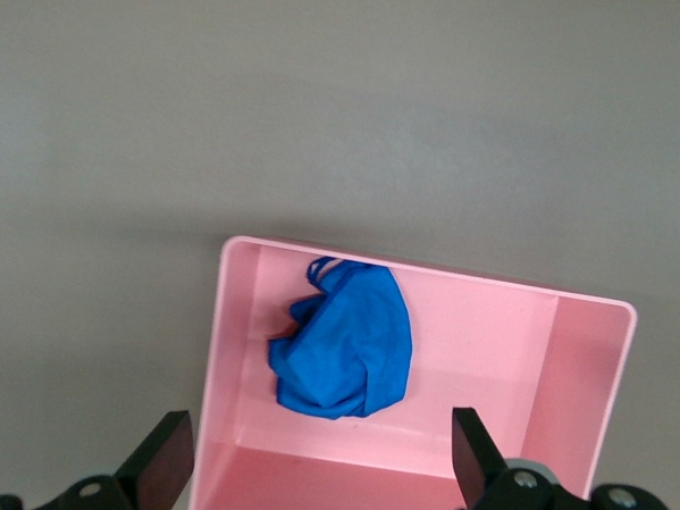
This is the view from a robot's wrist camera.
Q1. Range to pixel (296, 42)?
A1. Maybe 40.4 cm.

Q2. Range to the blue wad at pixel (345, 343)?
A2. Maybe 39.8 cm.

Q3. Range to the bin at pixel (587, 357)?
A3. Maybe 37.9 cm.

